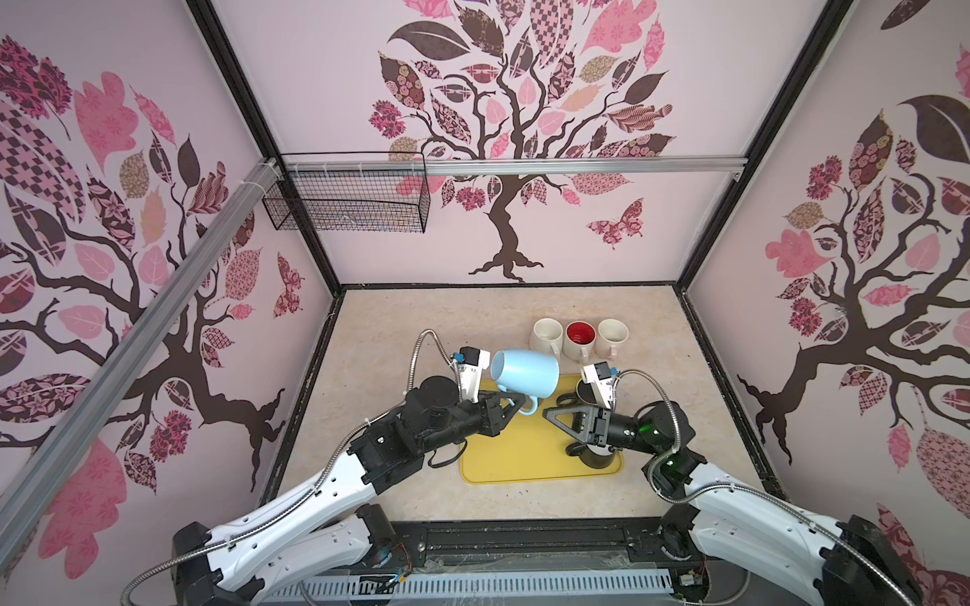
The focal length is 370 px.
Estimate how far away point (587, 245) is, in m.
1.18
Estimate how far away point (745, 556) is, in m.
0.56
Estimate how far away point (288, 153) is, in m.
0.91
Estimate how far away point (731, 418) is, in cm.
93.8
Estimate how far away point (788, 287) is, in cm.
84.2
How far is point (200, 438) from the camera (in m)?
0.68
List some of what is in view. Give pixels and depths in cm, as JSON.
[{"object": "pale pink mug", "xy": [613, 334], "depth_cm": 101.5}, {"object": "black wire basket", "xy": [321, 188], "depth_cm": 96.1}]
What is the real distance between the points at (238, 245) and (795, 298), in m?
1.25
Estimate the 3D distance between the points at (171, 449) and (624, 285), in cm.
120.2
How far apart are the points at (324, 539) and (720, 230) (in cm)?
122.5
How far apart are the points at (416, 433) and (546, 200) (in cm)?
79.5
